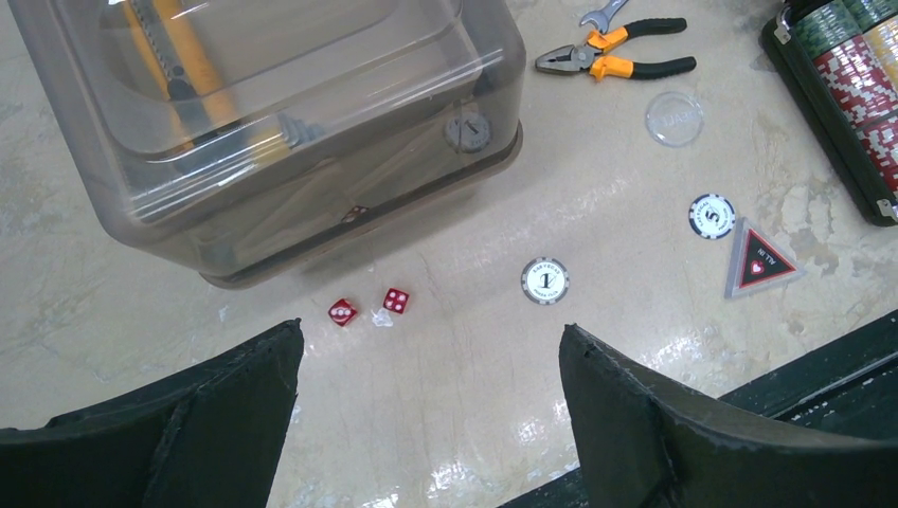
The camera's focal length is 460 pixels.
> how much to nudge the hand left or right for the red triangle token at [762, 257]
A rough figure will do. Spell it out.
Right eleven inches
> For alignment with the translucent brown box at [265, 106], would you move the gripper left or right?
Left
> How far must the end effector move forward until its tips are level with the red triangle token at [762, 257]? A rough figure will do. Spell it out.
Seven inches
